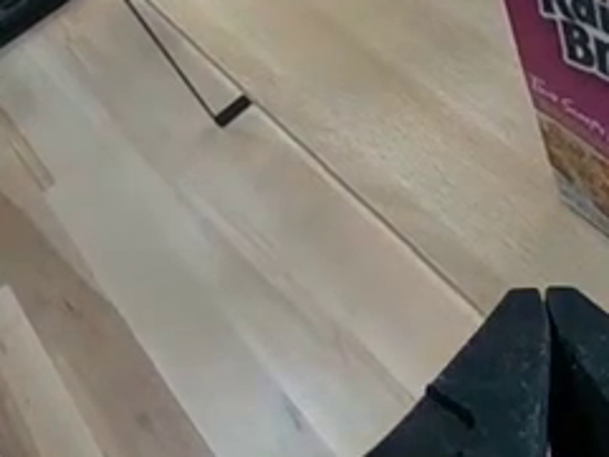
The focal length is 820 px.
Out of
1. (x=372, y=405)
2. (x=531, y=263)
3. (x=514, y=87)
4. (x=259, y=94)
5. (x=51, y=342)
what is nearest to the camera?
(x=531, y=263)

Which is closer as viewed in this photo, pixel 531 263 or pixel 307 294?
pixel 531 263

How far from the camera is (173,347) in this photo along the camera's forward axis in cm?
46.9

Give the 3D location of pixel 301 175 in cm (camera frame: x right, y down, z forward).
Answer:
(0.1, -3.2, 50.0)

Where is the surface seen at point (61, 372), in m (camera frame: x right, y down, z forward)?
(-0.129, 0.078, 0.490)

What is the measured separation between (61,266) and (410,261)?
22.2 centimetres

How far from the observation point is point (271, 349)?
0.443 meters

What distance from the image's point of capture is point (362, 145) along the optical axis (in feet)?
0.961

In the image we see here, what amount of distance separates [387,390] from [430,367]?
2.4 cm

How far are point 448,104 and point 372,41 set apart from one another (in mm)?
50

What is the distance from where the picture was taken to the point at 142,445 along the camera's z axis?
44.3cm

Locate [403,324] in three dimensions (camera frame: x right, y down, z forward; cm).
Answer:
(5.1, 4.9, 41.9)

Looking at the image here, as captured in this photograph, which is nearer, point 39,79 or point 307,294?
point 307,294

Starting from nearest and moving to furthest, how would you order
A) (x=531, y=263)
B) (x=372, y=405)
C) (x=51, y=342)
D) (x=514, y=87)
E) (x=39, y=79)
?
(x=531, y=263)
(x=514, y=87)
(x=372, y=405)
(x=51, y=342)
(x=39, y=79)

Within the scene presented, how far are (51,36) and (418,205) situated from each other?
1.610 feet

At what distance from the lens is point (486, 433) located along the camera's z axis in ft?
0.216

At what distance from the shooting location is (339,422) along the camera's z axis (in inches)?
15.92

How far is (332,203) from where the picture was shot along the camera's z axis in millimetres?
480

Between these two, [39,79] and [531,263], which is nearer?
[531,263]

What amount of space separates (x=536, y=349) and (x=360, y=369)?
13.32 inches

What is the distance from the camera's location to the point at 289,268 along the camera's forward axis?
0.466 metres

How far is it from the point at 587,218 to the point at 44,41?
54.1 cm

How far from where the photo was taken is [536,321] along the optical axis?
0.293 ft
